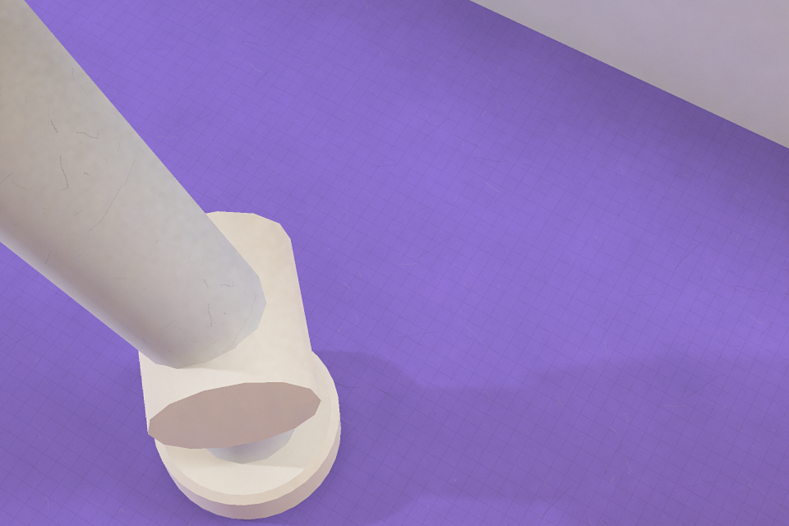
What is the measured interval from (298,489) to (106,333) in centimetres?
15.0

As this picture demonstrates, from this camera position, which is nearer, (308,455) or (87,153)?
(87,153)

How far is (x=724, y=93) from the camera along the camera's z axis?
0.702 meters

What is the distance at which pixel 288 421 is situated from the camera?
506 millimetres

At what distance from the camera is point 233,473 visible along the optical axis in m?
0.579

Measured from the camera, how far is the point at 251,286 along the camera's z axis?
46.4cm

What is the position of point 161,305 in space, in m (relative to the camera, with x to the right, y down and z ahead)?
(-0.082, 0.015, 0.413)

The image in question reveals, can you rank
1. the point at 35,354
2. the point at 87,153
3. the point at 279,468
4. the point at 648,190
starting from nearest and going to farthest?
the point at 87,153 < the point at 279,468 < the point at 35,354 < the point at 648,190

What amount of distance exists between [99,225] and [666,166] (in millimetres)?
430

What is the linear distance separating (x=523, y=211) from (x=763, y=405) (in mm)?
173

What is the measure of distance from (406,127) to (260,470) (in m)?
0.241

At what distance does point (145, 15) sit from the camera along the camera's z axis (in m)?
0.751

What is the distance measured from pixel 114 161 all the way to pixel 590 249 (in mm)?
380

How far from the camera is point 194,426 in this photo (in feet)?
1.600

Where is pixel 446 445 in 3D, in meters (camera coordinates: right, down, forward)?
(0.028, 0.097, 0.623)

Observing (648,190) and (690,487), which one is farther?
(648,190)

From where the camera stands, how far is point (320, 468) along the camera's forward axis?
58.8cm

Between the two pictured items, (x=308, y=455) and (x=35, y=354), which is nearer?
(x=308, y=455)

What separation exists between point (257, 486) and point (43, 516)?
0.388 feet

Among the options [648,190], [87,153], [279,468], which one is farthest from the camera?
[648,190]

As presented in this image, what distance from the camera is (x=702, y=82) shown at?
705mm

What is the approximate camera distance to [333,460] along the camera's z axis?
2.002ft

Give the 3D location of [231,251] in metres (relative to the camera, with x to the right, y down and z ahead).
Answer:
(-0.063, -0.005, 0.451)
